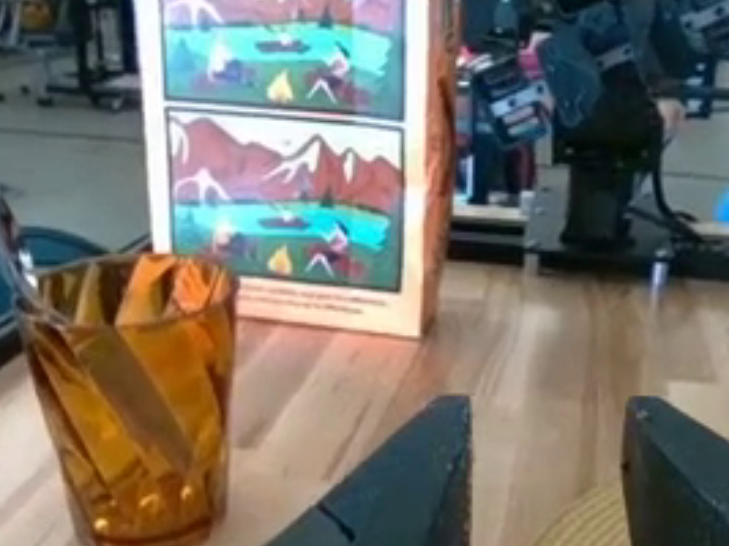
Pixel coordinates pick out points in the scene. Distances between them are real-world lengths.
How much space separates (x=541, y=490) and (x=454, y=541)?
36.8 centimetres

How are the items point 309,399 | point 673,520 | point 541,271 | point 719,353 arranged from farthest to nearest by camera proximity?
point 541,271
point 719,353
point 309,399
point 673,520

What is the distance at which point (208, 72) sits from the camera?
0.592 meters

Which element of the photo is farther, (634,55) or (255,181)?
(255,181)

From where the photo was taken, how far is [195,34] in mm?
587

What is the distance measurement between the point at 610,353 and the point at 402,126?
8.08 inches

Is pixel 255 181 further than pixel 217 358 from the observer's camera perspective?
Yes

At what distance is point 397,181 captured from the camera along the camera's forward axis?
577 mm

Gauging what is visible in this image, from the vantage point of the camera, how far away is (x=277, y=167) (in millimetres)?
601

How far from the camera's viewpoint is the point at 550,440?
47.6cm

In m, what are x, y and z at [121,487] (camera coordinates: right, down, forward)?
(-0.099, 0.089, 0.381)

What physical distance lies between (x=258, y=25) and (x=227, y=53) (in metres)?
0.028

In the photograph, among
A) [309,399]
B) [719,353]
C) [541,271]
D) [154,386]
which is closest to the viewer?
[154,386]

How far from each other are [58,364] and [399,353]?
272mm

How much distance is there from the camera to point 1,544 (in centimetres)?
40.6

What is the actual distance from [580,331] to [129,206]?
3.533 m

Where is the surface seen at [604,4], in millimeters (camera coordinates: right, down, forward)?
(159, -177, 568)

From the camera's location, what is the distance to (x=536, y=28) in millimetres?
605

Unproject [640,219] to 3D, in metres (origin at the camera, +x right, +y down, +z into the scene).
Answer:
(0.246, -0.047, 0.764)

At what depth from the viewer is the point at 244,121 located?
596mm

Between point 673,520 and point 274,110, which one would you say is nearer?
point 673,520

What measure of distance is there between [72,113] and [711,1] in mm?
5379

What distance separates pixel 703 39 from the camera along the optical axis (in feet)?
1.819
